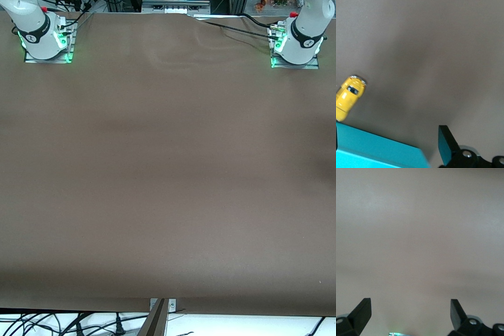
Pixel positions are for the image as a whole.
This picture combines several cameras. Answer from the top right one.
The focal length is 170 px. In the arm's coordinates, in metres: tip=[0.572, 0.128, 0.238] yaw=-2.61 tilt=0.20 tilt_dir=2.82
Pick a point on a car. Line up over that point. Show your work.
Car: pixel (345, 98)
Where the gripper would land: (380, 66)
Error right in the image ≈ -0.077 m
Error up in the image ≈ -0.057 m
Image right, in the arm's axes = (cos(yaw), sin(yaw)) = (cos(-2.61), sin(-2.61)) = (-0.862, -0.507)
Image up, in the arm's axes = (-sin(yaw), cos(yaw)) = (0.507, -0.862)
Move = error right × image right + error up × image up = -0.077 × (-0.862, -0.507) + (-0.057) × (0.507, -0.862) = (0.037, 0.088) m
New position = tip + move = (0.572, 0.128) + (0.037, 0.088) = (0.609, 0.216) m
Distance to move = √(0.037² + 0.088²) = 0.095 m
Lined up already (within 0.02 m)? 0.095 ≥ 0.02, so no
